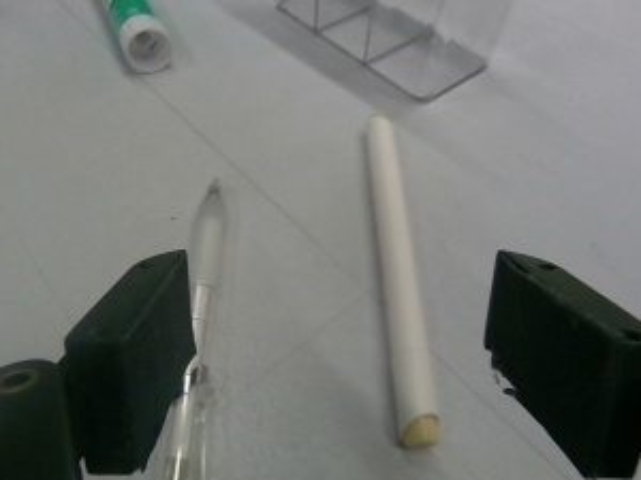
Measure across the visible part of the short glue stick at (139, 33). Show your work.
Real size ≈ 2.2 cm
Endpoints: (120, 40), (161, 26)
Apparent size = √((161 - 120)² + (40 - 26)²) = 43 px
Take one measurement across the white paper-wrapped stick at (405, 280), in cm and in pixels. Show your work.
Real size ≈ 1.3 cm
Endpoints: (384, 283), (417, 279)
Apparent size = √((417 - 384)² + (283 - 279)²) = 33 px
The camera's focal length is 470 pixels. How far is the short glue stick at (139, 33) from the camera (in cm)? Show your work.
Depth = focal length × real size / apparent size = 470 × 2.2 / 43 = 24.0 cm
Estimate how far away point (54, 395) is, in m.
0.06
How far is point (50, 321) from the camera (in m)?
0.17
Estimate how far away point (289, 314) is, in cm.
17.2
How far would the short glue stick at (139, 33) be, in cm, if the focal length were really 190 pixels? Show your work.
Depth = focal length × real size / apparent size = 190 × 2.2 / 43 = 9.7 cm
